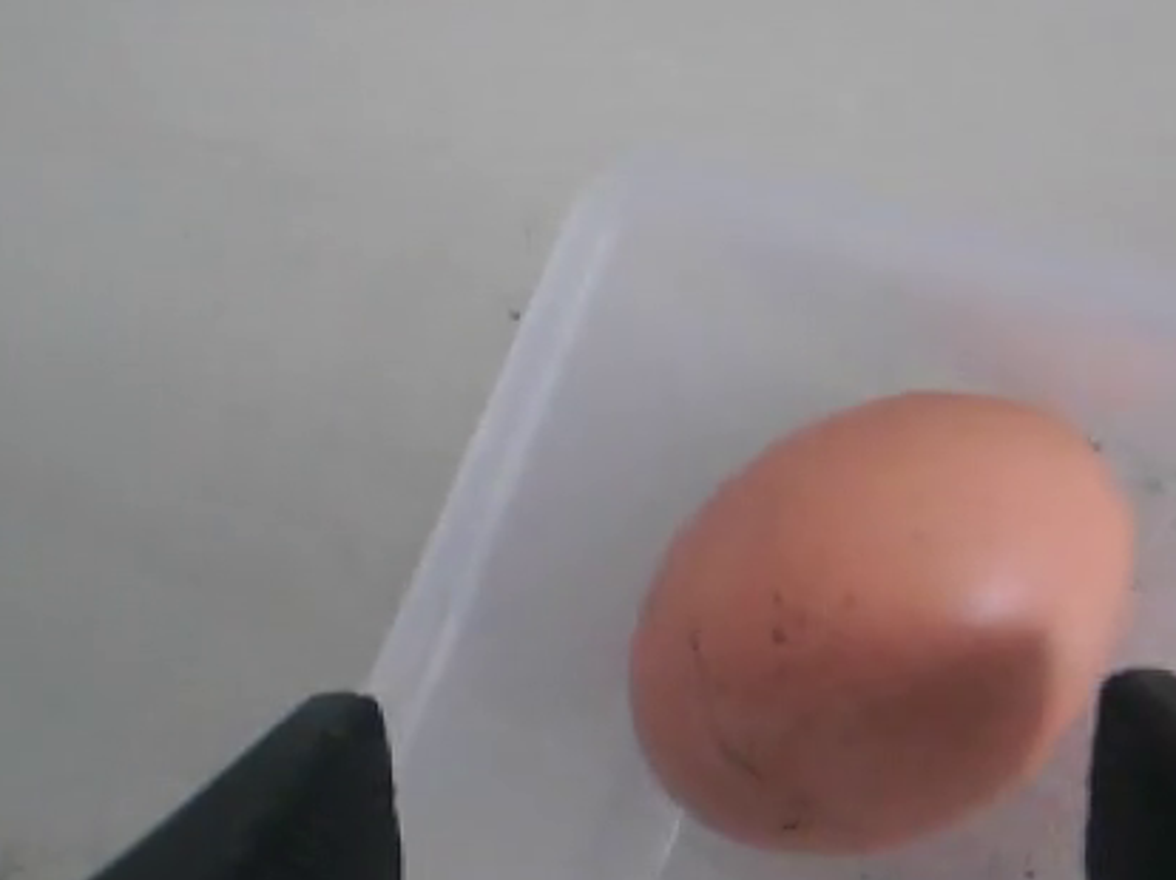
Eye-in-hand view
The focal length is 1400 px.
### Tell me if the brown egg would slide into a 80 millimetres opening without touching the sides.
A) No
B) Yes
B

